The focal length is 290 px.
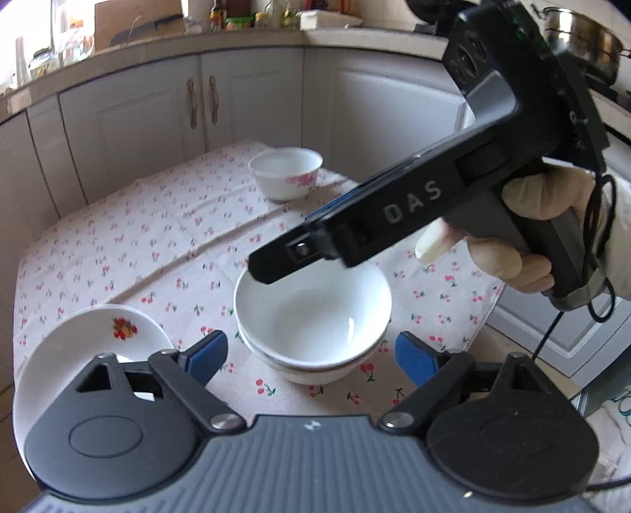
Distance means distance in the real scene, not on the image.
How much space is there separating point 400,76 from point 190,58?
548 mm

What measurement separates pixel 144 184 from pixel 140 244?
0.629 ft

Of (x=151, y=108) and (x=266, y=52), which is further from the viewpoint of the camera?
(x=266, y=52)

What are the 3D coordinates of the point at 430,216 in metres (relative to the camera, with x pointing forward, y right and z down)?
(0.089, 0.038, -0.015)

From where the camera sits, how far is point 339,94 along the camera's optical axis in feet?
2.63

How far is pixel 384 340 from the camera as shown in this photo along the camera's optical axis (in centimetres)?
25.4

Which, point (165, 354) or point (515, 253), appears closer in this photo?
point (165, 354)

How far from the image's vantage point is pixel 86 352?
0.21m

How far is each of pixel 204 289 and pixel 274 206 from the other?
17.3 cm

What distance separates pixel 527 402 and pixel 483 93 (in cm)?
13.7

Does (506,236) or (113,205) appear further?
(113,205)

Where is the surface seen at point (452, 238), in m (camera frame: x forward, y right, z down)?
(0.148, 0.076, -0.014)

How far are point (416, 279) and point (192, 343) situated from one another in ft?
0.79

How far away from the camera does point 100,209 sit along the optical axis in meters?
0.42

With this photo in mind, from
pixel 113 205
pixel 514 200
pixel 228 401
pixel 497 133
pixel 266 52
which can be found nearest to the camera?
pixel 497 133

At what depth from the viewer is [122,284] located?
0.975 feet

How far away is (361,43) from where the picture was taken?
60.4 cm

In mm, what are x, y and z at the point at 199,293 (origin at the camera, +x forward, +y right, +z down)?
(291, -119, 30)

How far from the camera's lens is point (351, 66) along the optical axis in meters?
0.71

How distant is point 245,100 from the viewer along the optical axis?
2.487 feet

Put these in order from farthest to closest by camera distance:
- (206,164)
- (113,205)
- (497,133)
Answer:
(206,164)
(113,205)
(497,133)

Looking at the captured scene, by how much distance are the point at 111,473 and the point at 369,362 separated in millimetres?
224

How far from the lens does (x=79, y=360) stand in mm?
202
